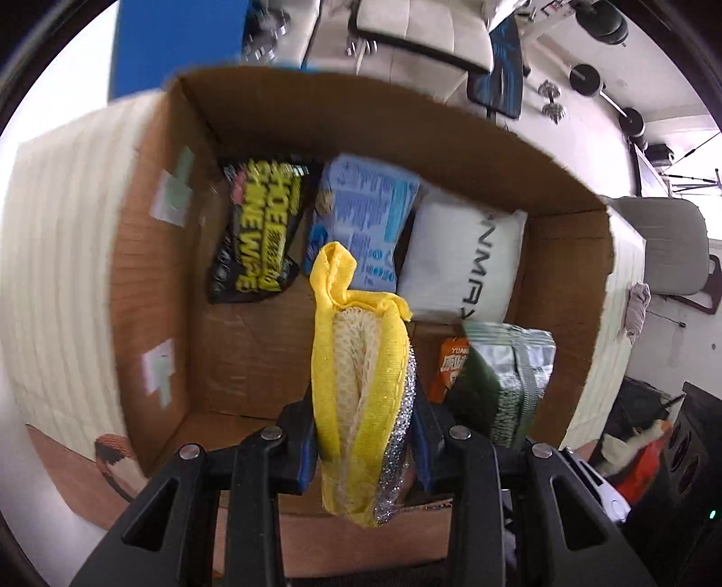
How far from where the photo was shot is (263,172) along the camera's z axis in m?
0.168

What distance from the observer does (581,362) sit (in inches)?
7.03

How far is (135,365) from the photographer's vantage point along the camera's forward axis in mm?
125

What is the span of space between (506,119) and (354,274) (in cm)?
135.4

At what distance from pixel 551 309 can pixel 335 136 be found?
0.779 ft

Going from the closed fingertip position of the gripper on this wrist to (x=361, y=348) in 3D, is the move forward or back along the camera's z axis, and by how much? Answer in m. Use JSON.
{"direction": "back", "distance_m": 0.041}

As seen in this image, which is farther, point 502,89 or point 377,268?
point 502,89

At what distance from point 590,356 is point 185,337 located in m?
0.338

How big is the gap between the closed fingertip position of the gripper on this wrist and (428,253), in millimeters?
103

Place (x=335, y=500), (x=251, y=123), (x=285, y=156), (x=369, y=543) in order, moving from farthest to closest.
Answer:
(x=369, y=543), (x=285, y=156), (x=251, y=123), (x=335, y=500)

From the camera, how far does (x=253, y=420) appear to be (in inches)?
8.73

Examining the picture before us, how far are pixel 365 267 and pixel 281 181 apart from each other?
8.6 cm

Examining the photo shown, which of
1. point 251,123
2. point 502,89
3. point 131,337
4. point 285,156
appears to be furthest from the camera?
point 502,89

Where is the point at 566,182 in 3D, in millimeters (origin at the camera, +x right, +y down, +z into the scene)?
(158, -96, 157)

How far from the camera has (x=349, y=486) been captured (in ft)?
0.254

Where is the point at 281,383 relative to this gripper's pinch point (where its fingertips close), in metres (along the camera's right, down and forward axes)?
(-0.070, 0.032, 0.094)

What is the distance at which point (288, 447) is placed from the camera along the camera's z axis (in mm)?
72

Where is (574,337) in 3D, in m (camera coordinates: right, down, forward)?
(0.184, 0.028, 0.190)

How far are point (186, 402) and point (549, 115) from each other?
1.812m

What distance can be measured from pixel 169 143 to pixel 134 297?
93mm

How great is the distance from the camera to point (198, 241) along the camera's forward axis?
0.621ft

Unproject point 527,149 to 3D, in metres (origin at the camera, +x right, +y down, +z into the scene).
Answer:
(0.107, -0.102, 0.137)

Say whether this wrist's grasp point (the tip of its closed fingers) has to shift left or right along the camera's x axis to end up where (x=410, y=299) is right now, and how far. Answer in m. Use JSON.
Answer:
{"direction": "right", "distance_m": 0.034}

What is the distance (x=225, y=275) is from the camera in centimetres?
18.5

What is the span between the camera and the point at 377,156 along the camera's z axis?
18.6 cm
